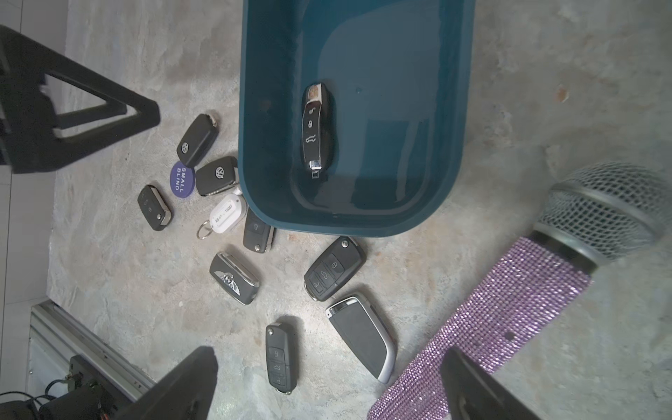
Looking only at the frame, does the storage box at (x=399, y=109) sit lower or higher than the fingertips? higher
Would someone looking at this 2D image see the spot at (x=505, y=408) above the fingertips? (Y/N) N
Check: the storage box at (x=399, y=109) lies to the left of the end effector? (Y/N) N
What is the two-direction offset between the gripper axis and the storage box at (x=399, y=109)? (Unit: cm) right by 6.3 centimetres, then up by 7.6 centimetres
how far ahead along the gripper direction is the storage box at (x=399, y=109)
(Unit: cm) 16.8 centimetres
